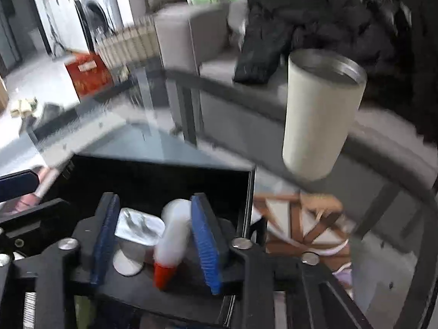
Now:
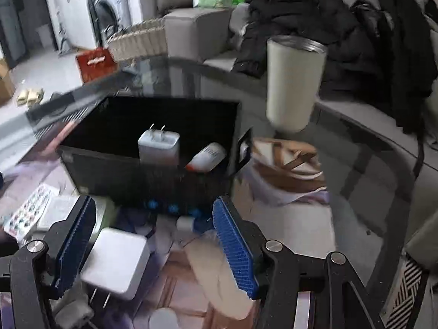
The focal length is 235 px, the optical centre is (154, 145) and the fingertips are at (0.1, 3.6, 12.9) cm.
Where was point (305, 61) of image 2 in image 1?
[337, 97]
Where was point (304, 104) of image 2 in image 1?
[331, 149]
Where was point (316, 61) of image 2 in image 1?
[354, 97]
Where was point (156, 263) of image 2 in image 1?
out of view
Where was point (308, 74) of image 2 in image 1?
[341, 114]
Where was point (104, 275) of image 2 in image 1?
out of view
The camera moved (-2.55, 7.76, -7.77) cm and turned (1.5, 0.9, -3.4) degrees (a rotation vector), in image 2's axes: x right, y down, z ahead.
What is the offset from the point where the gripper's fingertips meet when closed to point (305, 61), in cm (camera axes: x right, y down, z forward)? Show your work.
Match in image 1: (337, 97)
Lens distortion: too large to triangulate
Depth ≈ 23.2 cm
Right of the camera ≈ 18.6 cm
Down from the camera ≈ -10.3 cm
From the fingertips = (right, down, depth) - fingertips = (18.6, -10.3, 23.2) - (0.1, 3.6, 12.9) = (18.5, -13.9, 10.3) cm
Would the fingertips close on that exact spot? no
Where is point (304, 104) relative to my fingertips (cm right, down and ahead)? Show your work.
Match in image 1: (331, 149)
Lens distortion: too large to triangulate
Depth ≈ 27.3 cm
Right of the camera ≈ 20.7 cm
Down from the camera ≈ -5.6 cm
From the fingertips = (right, down, depth) - fingertips = (20.7, -5.6, 27.3) - (0.1, 3.6, 12.9) = (20.6, -9.2, 14.4) cm
Would the fingertips close on that exact spot? no
